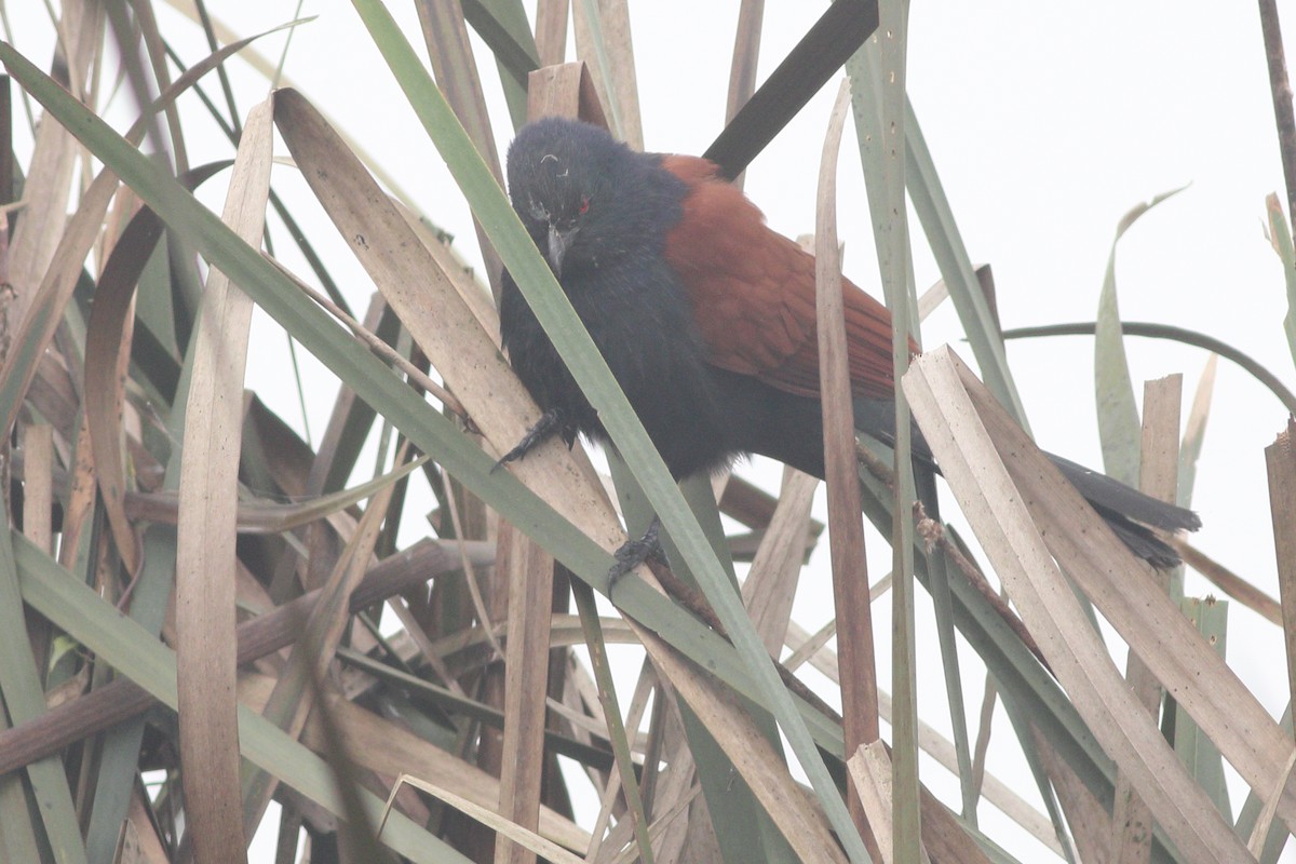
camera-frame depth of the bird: 0.811 metres
